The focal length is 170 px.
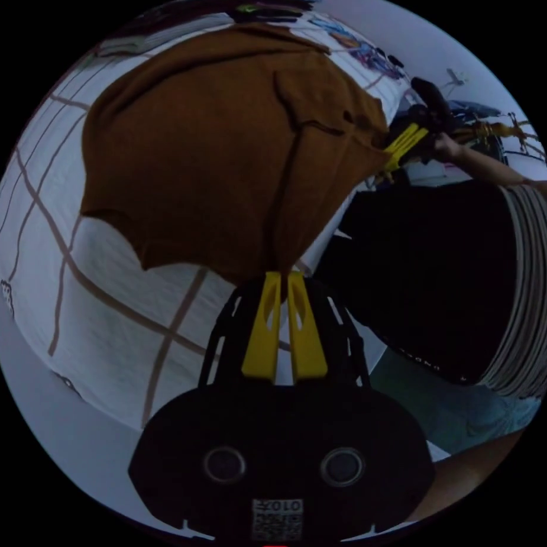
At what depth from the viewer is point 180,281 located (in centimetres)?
18.3

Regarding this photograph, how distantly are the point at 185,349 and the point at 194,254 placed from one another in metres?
0.127

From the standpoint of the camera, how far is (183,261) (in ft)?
0.581

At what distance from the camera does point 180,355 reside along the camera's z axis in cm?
18.8

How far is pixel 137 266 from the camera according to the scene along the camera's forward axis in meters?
0.157

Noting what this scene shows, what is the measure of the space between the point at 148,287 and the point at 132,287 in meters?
0.021

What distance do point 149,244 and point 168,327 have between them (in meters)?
0.104

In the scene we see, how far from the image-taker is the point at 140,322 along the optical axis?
0.162 m

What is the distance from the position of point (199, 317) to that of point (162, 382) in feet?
0.380

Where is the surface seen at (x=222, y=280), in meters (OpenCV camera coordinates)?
(-0.063, 0.009, 0.201)

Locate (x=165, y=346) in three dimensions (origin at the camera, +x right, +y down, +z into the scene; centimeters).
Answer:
(-14.2, 9.5, 17.8)

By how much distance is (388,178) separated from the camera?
3.489 feet

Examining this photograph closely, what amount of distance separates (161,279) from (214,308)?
76mm

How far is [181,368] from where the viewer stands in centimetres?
18.7

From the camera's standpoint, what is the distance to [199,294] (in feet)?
0.635

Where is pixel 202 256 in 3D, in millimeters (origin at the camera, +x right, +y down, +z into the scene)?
(-82, -20, 182)

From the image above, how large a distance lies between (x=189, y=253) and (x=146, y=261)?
5.4 centimetres

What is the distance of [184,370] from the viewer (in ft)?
0.619
